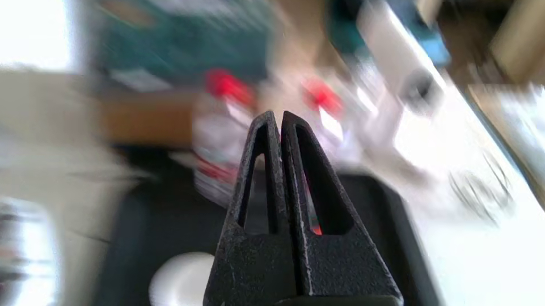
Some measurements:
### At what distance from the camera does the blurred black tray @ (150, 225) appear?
0.544 meters

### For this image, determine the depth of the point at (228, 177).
0.550 meters

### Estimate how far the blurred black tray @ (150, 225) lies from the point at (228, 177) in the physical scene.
0.139 meters

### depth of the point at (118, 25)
0.509 meters

